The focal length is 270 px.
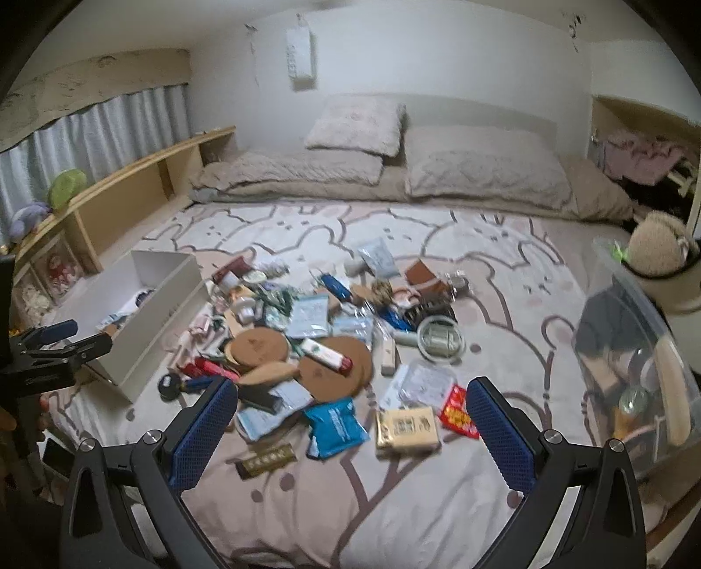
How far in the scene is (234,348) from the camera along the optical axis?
1.317 feet

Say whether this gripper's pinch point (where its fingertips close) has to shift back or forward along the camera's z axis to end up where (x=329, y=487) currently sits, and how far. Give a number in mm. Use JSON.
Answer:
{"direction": "forward", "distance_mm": 130}

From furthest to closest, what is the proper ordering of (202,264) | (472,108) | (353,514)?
(472,108) > (202,264) > (353,514)

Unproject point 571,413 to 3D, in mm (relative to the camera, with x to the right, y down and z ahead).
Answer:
(331, 170, 283)

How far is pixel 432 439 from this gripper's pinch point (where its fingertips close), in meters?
0.214

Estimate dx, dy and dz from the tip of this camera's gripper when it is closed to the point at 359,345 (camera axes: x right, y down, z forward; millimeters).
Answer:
(9, 29, 272)

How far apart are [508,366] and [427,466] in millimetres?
209

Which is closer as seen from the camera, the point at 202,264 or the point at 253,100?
the point at 202,264

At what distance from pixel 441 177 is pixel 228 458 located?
0.971 meters

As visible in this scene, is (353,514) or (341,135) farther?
(341,135)

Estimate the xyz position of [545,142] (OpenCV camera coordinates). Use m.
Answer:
(0.843, -0.699, 0.809)

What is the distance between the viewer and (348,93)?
1.019 m

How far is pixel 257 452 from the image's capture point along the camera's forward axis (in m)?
0.293

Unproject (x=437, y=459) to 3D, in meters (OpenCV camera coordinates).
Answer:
(0.102, 0.191, 0.276)

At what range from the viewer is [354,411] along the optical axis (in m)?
0.342

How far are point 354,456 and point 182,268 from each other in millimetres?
459

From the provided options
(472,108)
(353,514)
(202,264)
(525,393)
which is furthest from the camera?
(472,108)

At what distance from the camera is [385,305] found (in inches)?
19.67

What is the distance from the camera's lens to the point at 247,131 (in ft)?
3.982

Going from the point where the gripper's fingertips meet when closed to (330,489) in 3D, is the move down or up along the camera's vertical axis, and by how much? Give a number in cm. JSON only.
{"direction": "down", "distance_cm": 18.1}

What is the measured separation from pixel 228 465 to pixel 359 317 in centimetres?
29.9

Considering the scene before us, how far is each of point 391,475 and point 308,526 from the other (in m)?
0.116

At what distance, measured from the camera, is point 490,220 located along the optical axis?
29.77 inches

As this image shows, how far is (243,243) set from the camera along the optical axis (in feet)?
2.458

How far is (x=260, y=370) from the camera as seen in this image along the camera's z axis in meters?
0.373

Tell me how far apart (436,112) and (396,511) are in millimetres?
1412

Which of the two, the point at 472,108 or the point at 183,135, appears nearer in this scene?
the point at 472,108
